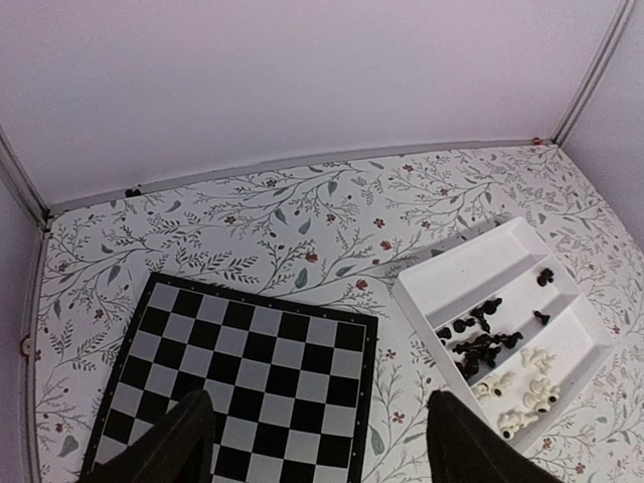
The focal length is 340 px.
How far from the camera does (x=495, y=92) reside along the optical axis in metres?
0.581

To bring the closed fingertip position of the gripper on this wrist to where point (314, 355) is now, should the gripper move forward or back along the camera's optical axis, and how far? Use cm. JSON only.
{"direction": "forward", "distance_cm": 25.9}

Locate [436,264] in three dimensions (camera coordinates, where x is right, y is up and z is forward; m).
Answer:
(0.158, -0.037, 0.443)

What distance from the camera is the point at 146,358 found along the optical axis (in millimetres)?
326

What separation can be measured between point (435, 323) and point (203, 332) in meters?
0.274

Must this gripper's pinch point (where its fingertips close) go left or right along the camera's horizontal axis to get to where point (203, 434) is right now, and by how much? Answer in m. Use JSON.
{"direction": "left", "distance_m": 0.036}

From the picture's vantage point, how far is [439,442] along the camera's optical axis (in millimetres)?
86

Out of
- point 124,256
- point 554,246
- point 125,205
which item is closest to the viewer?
point 124,256

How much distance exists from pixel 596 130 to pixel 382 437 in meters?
0.859

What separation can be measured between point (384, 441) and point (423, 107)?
0.527 m

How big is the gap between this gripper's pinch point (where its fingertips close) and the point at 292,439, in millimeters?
252

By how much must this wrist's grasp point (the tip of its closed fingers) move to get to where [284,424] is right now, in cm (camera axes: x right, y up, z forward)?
(-3.5, -13.4, 21.2)

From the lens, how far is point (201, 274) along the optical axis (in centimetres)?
41.6

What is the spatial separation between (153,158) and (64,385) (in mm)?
349

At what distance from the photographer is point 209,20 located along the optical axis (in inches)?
13.80

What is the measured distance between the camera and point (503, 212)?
53.9 cm

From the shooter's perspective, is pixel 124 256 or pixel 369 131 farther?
pixel 369 131

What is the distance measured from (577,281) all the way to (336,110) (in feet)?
1.633

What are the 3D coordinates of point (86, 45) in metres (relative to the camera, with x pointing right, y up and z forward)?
(-0.287, 0.235, 0.310)

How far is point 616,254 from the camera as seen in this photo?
0.516 m

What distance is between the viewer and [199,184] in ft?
1.664

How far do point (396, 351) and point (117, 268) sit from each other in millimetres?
374

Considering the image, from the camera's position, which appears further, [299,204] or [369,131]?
[369,131]

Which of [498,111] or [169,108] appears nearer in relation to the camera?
[169,108]

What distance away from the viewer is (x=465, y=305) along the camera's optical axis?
0.420m

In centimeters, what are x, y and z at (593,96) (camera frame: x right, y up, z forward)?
(69.1, 35.5, 62.3)

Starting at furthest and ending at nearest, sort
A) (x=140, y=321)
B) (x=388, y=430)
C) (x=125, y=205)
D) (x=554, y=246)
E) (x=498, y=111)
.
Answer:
(x=498, y=111)
(x=554, y=246)
(x=125, y=205)
(x=140, y=321)
(x=388, y=430)
